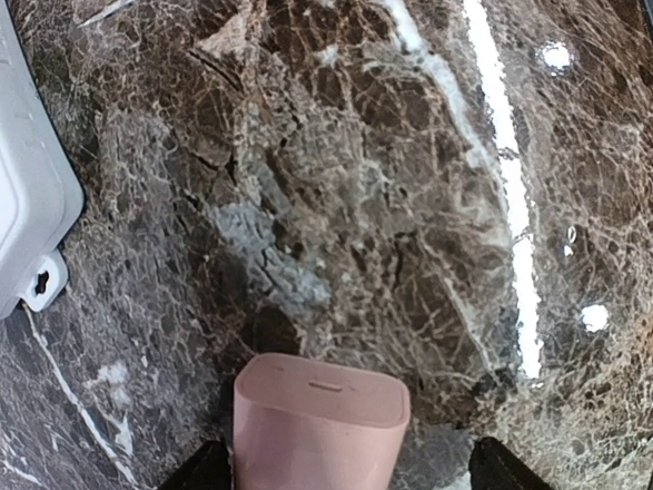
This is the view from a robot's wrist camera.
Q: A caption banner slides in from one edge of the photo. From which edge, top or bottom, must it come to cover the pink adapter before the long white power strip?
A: bottom
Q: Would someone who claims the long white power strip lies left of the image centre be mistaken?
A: no
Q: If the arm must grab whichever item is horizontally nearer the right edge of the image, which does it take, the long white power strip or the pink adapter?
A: the pink adapter
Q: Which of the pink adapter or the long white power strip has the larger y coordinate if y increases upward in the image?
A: the long white power strip
